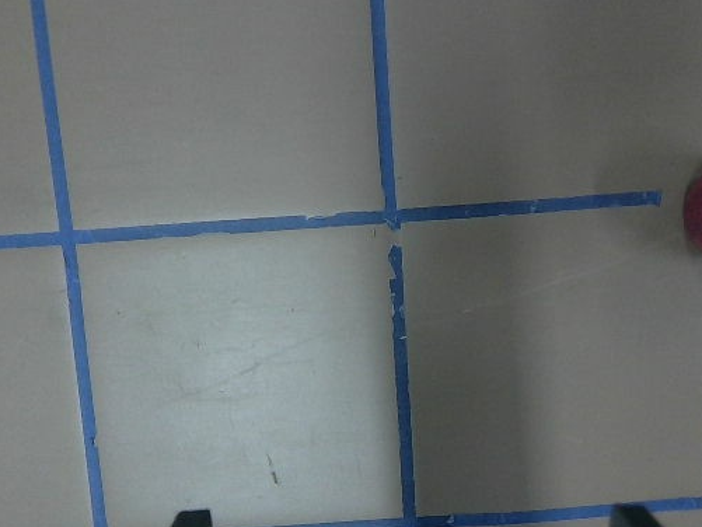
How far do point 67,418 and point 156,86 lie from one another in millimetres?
257

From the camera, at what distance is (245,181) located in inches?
18.73

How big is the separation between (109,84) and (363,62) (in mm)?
182

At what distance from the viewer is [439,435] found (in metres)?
0.492

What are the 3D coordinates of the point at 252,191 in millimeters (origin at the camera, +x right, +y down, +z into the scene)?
(-71, -52, 476)

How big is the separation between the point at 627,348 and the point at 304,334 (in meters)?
0.242

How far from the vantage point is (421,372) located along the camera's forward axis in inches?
19.19

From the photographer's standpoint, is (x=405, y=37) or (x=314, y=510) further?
(x=314, y=510)

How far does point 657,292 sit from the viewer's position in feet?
1.578

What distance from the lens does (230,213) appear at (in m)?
0.478

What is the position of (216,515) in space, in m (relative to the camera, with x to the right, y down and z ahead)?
(-0.105, 0.196, 0.499)

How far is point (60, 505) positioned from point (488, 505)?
1.088 ft

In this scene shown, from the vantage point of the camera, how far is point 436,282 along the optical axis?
0.481 meters

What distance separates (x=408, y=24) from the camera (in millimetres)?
465

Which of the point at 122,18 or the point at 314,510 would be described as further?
the point at 314,510

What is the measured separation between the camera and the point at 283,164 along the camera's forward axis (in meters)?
0.475

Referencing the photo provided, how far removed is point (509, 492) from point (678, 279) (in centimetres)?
20.5

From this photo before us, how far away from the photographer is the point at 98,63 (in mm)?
469

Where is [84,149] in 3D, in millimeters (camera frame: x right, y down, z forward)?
(-192, -82, 475)

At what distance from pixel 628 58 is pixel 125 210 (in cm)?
37.8
